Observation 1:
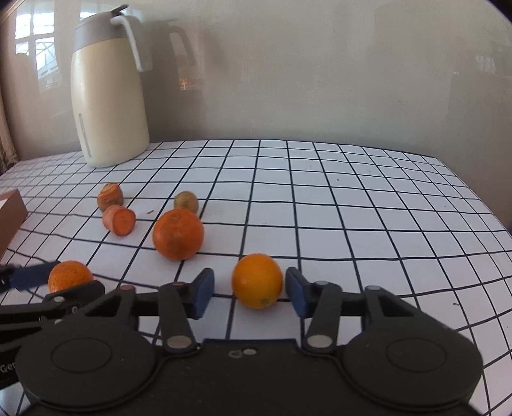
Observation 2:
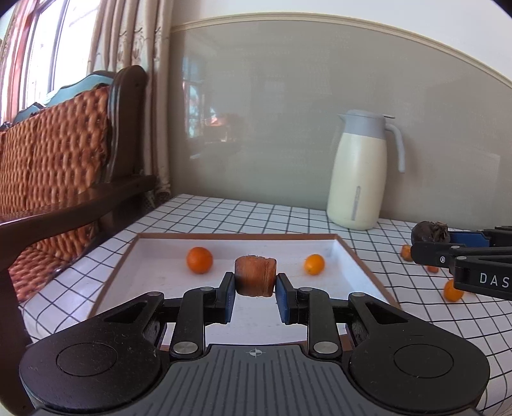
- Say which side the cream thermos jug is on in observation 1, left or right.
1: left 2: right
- 1
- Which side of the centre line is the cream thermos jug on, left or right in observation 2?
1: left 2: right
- 2
